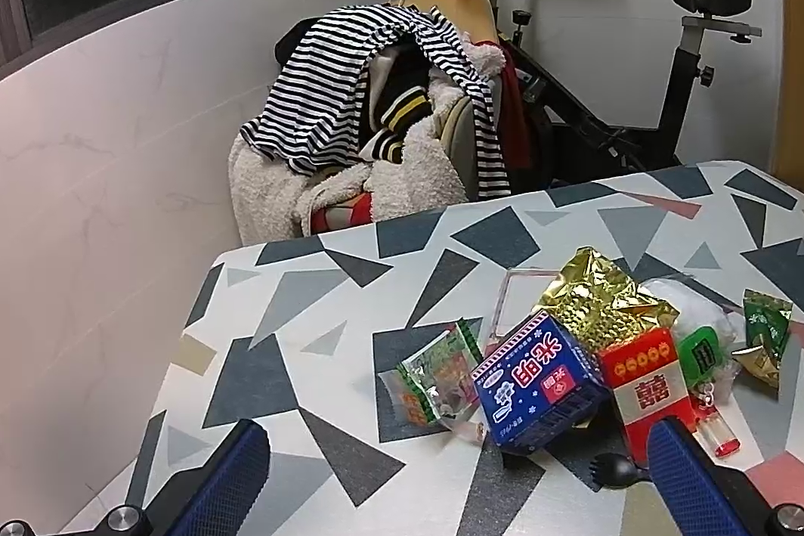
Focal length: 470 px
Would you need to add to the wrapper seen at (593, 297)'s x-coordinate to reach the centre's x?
no
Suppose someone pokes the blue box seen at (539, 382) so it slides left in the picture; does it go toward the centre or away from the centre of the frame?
toward the centre
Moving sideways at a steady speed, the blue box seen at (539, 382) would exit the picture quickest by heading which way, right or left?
right
